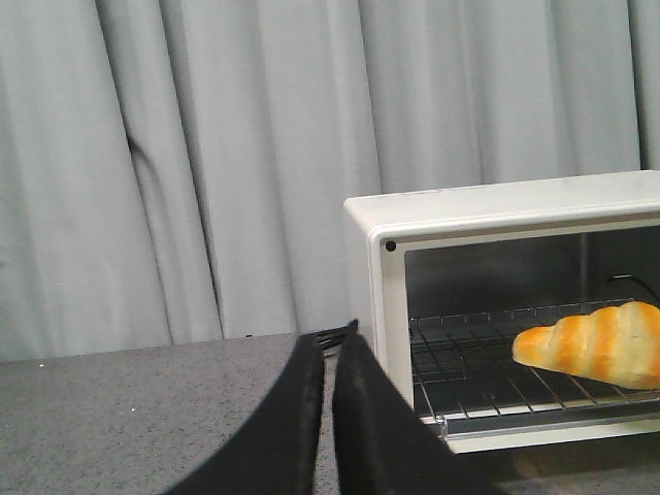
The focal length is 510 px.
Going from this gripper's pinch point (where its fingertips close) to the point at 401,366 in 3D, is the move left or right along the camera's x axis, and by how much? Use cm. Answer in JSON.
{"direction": "right", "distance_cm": 5.4}

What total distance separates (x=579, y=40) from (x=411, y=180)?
1.006ft

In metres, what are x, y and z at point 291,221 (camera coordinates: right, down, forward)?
(-0.056, -0.008, 0.723)

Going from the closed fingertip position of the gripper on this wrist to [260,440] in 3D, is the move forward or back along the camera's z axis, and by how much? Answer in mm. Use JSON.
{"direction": "back", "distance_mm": 46}

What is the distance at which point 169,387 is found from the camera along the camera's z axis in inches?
23.67

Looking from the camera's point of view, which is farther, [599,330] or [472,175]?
[472,175]

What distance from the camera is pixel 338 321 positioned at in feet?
2.453

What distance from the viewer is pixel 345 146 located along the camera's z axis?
68.5 cm

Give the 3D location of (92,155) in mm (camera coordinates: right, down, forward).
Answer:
(-316, -95, 679)

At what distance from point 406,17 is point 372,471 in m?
0.696

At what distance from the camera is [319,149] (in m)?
0.704

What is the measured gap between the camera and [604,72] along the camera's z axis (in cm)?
72.5

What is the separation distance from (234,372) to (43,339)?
31.0cm

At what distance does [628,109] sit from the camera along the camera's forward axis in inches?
28.82

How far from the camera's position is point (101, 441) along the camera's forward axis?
50.2cm

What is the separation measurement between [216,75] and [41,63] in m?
0.223

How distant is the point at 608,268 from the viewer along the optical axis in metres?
0.523

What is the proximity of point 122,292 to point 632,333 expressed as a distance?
0.613 m

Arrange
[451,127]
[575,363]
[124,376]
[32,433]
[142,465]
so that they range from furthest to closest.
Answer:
[451,127], [124,376], [32,433], [142,465], [575,363]

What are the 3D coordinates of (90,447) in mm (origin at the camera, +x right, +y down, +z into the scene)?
(-232, 213, 496)

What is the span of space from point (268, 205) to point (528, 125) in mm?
370

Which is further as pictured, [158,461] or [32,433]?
[32,433]

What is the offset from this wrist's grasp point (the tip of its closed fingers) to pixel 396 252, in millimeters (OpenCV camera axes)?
(49, -14, 257)

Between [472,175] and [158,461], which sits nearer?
[158,461]

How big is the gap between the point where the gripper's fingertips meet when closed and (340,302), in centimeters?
63.2

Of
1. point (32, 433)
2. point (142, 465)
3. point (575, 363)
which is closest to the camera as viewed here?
point (575, 363)

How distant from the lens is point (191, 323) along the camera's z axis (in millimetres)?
724
